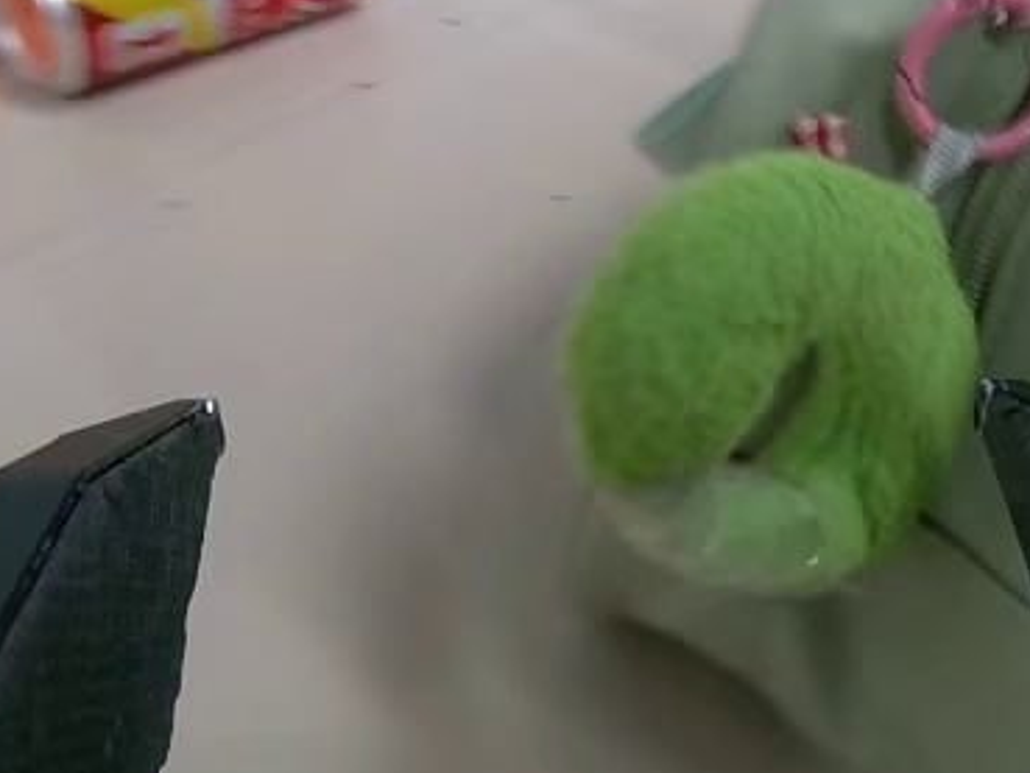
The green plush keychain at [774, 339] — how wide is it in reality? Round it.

Looks like 5 cm.

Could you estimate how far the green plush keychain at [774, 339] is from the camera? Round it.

I'd say 13 cm.

